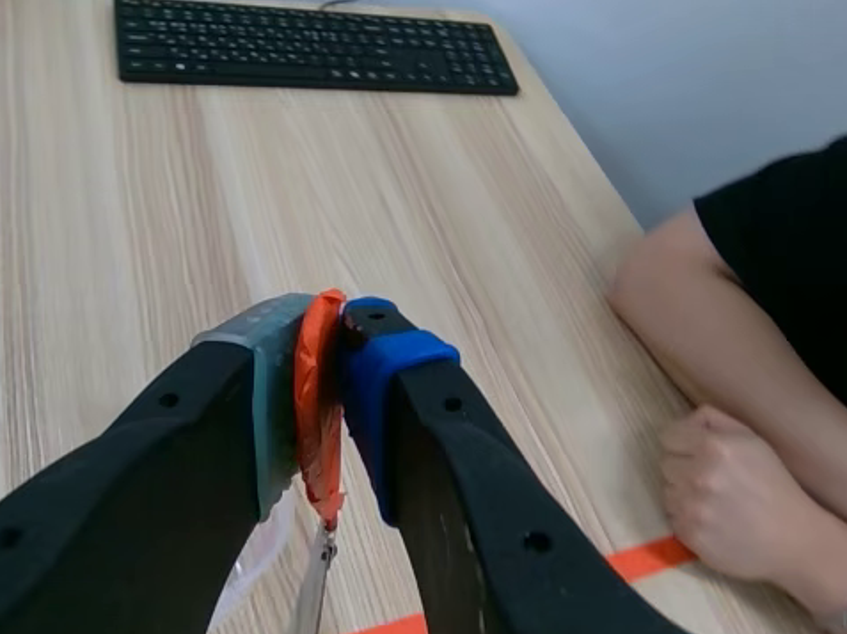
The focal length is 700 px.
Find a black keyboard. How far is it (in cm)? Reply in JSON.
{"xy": [182, 41], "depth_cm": 65.9}
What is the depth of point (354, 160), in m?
0.638
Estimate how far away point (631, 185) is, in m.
0.918
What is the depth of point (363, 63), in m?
0.712
